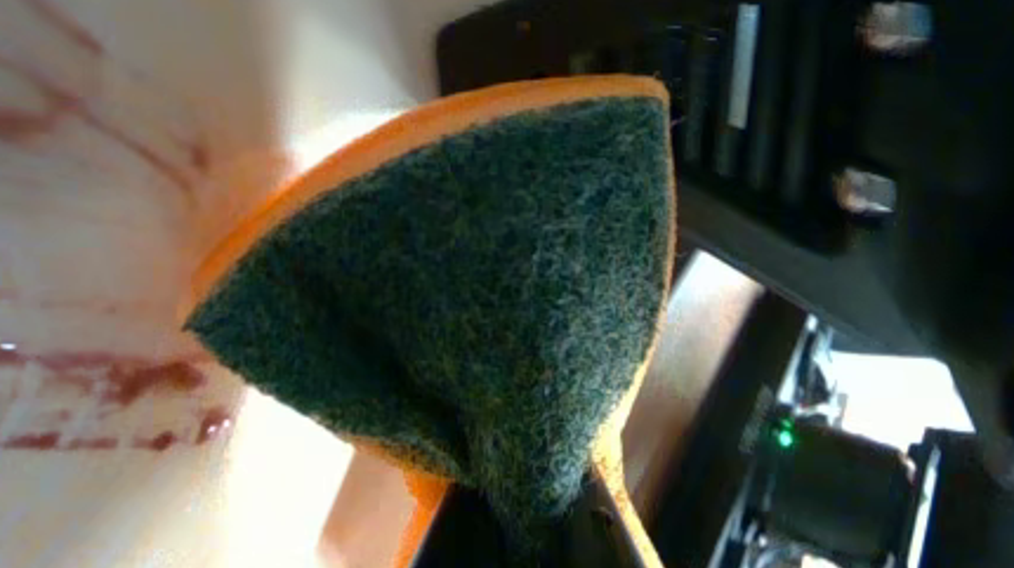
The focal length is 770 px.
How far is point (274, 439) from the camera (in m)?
0.108
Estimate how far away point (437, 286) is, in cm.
8.2
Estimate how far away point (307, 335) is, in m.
0.084
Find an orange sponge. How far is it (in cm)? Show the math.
Location: (461, 305)
Opposite edges: (379, 448), (671, 159)
Apparent size = sqrt((671 - 379)^2 + (448 - 159)^2) = 411 px
Physical size ≈ 4.6 cm
Depth = focal length * physical size / apparent size = 770 * 4.6 / 411 = 8.6 cm
